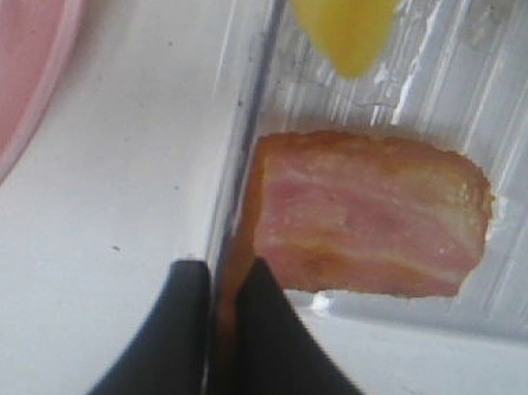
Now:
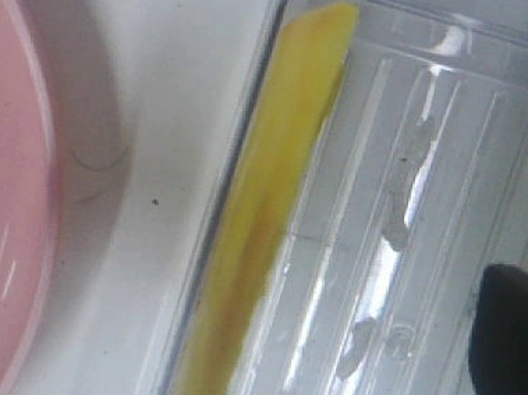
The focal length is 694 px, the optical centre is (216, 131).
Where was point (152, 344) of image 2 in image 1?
[229, 27]
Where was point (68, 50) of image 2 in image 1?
out of view
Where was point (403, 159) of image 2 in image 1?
out of view
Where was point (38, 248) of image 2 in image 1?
out of view
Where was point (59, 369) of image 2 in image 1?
[117, 69]
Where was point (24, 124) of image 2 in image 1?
out of view
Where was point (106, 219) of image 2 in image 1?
out of view
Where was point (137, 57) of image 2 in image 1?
out of view
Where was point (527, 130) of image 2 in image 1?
out of view
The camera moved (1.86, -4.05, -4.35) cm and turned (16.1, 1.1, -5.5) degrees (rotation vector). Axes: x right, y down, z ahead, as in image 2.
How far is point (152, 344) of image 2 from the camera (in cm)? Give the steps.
Same point in image 1: (229, 27)
Lens distortion: small
With the camera's turn undone = (229, 27) rotated by (-16.1, -1.1, 5.5) degrees = (216, 224)
Disparity in y = 224 − 344 = -120 px
Pixels from centre = 224 − 131 = 93 px
Depth = (focal length × move down − pixels from centre × move ahead) ÷ disparity = (694 × (-4.05) − 93 × (-4.35)) ÷ (-120) = (-2810.7 − (-404.55)) ÷ (-120) = -2406.15 ÷ (-120) = 20.1 cm
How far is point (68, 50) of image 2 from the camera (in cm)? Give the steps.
Same point in image 1: out of view, so can't triangulate
Depth by eye ≈ 19.1 cm
